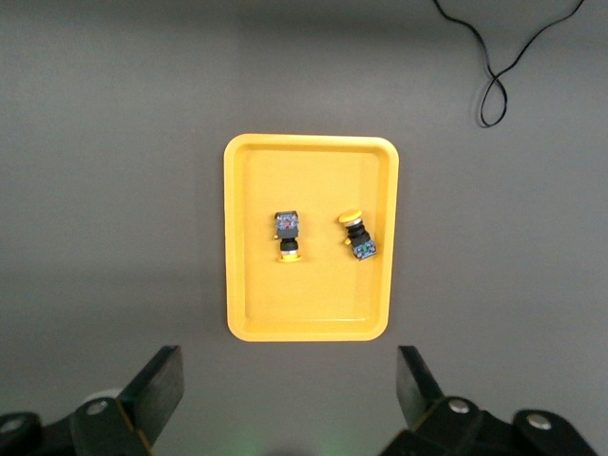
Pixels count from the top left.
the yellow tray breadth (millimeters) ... 264
